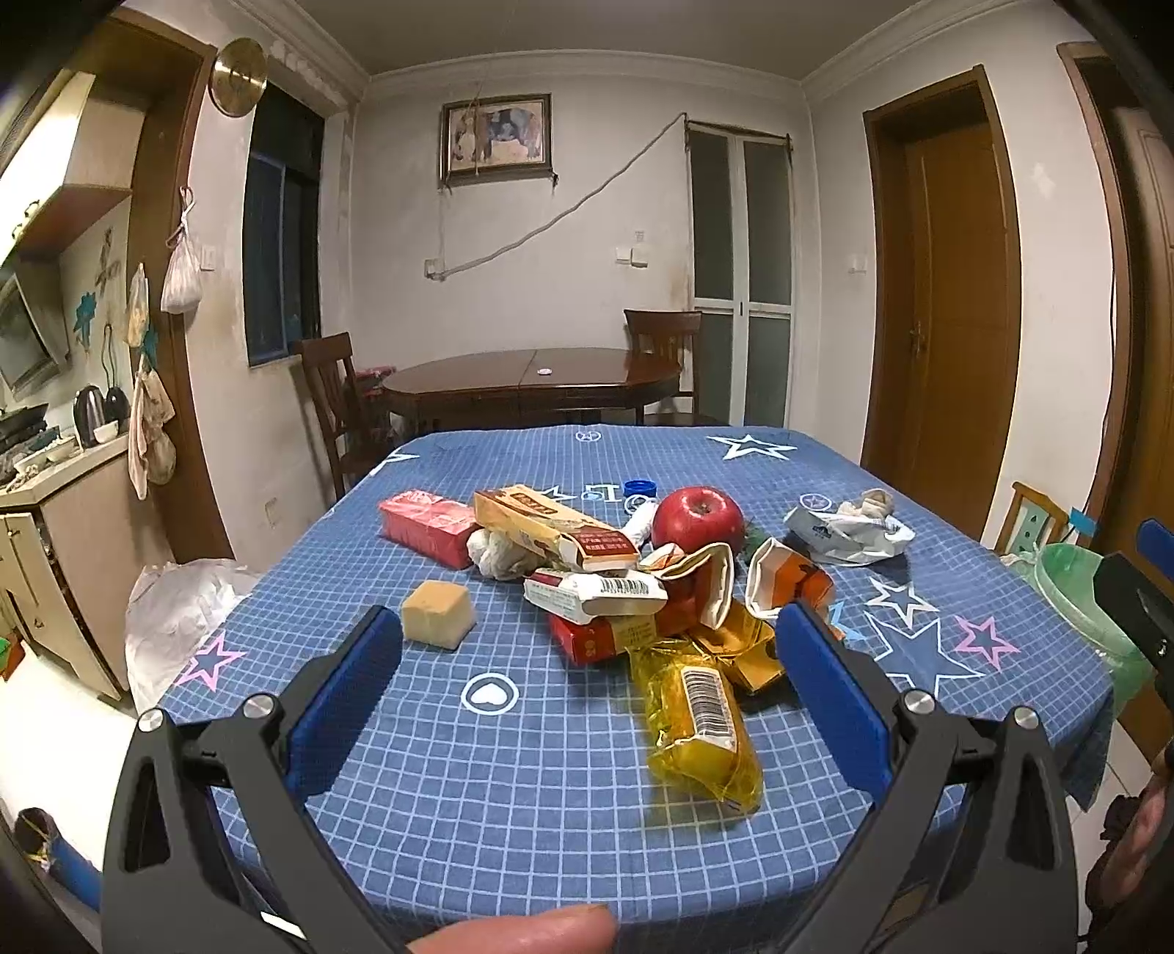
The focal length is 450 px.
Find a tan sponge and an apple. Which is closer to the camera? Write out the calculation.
Tan sponge: pixel (438, 614), depth ~ 28.2 cm
Apple: pixel (690, 518), depth ~ 35.2 cm
Depths: 28.2 < 35.2
Closer to the camera: tan sponge
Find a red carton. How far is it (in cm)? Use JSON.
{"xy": [434, 525], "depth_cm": 39.5}
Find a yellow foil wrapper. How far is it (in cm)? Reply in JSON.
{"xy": [703, 750], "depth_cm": 16.8}
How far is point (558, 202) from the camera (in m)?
2.040
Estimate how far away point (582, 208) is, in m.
2.067
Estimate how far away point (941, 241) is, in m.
1.434
